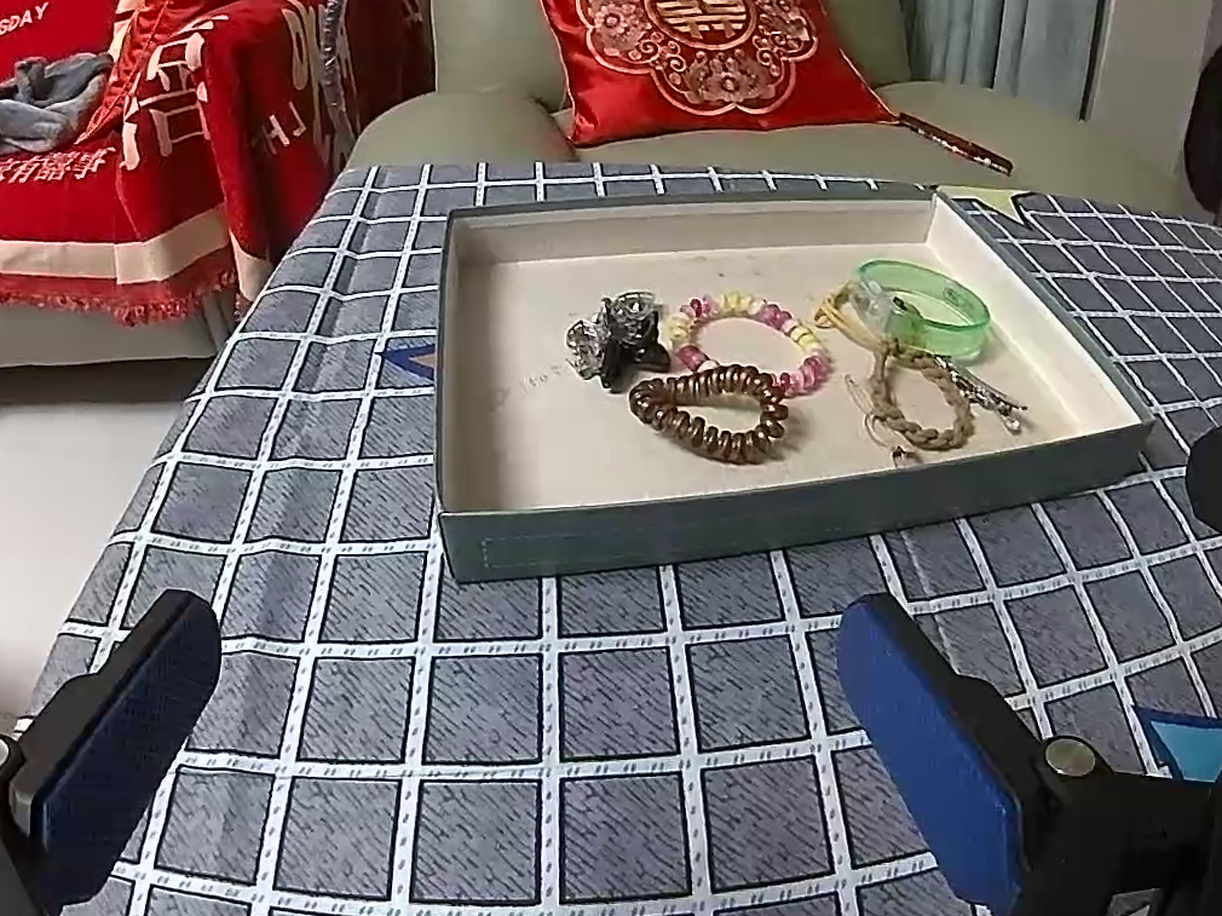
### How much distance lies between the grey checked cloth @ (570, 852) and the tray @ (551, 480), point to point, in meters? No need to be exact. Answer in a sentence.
A straight line from the grey checked cloth @ (570, 852) to the tray @ (551, 480) would be 0.14 meters long.

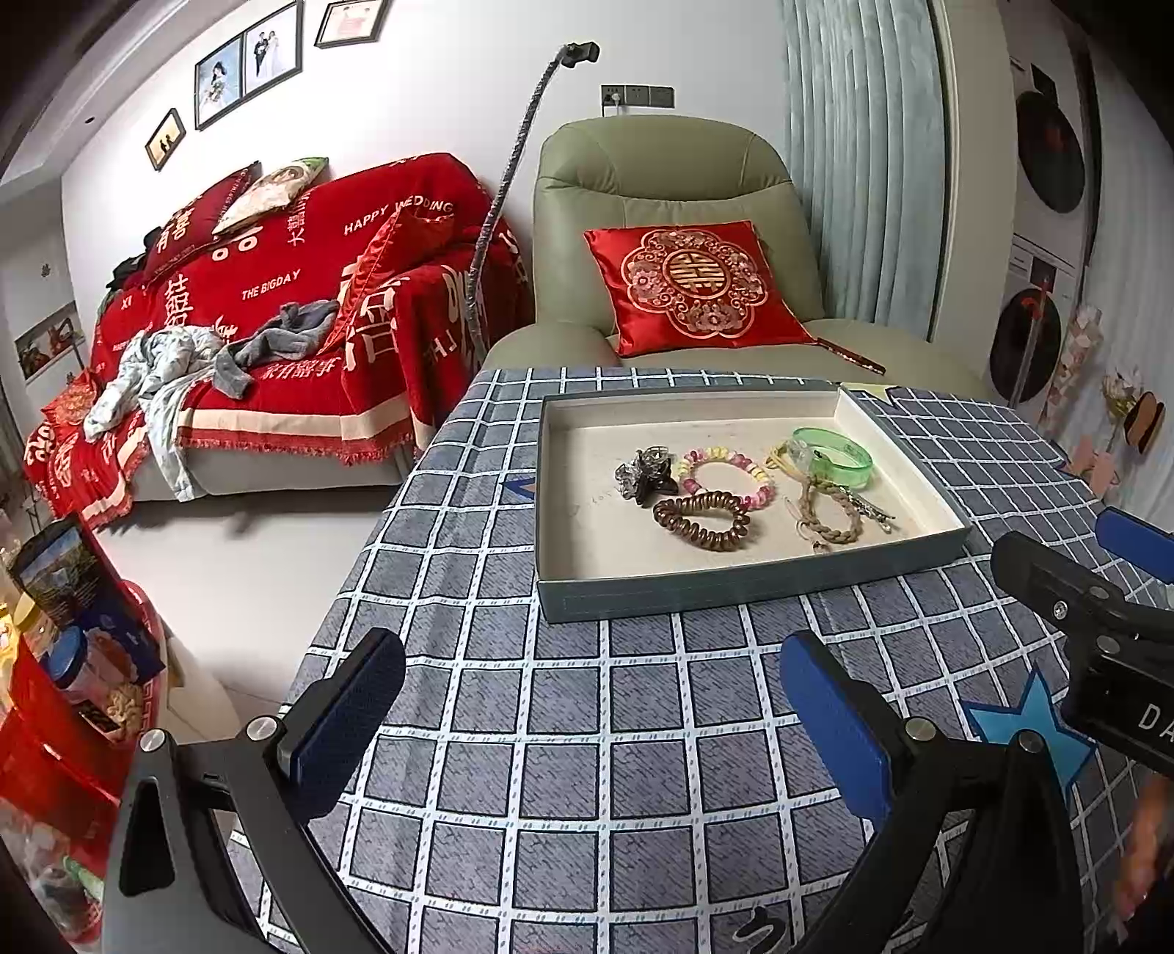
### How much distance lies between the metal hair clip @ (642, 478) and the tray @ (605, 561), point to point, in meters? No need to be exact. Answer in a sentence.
A straight line from the metal hair clip @ (642, 478) to the tray @ (605, 561) would be 0.07 meters long.

